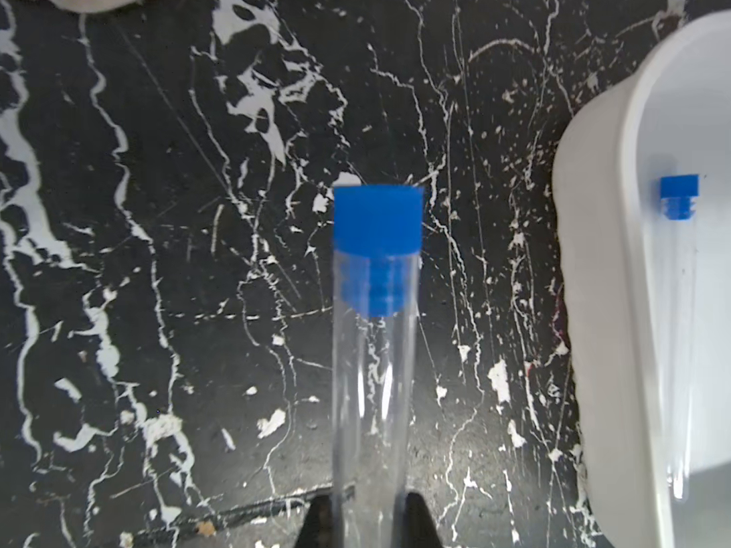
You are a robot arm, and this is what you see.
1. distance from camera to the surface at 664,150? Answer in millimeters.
It's roughly 224 millimeters from the lens.
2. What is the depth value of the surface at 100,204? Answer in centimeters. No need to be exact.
Around 19 centimeters.
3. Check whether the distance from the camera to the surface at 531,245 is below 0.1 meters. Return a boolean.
False
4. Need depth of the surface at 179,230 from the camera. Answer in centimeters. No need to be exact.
Looks like 19 centimeters.
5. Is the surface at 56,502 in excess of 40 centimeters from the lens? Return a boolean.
False
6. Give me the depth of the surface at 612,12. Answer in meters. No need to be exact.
0.22 meters or so.
